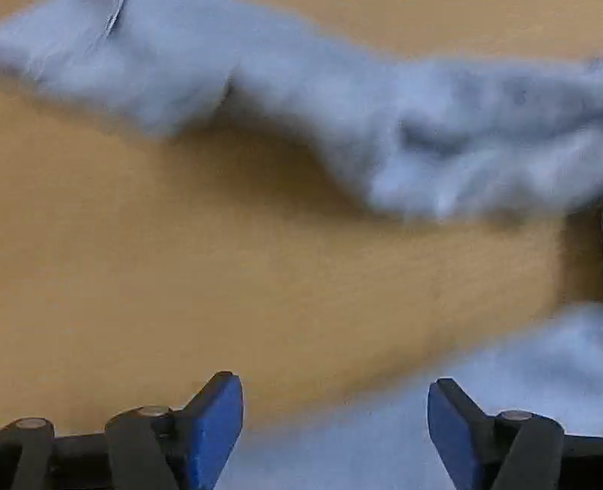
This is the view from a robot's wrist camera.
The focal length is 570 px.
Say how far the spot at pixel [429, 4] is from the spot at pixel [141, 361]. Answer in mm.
347 millimeters
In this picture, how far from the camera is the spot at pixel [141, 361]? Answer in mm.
276 millimeters
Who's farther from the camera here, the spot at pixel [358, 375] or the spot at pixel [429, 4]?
the spot at pixel [429, 4]
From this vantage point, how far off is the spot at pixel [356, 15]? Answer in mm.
421 millimeters
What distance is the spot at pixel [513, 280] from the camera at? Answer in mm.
277 millimeters
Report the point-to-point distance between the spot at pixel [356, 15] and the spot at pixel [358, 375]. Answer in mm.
293 millimeters
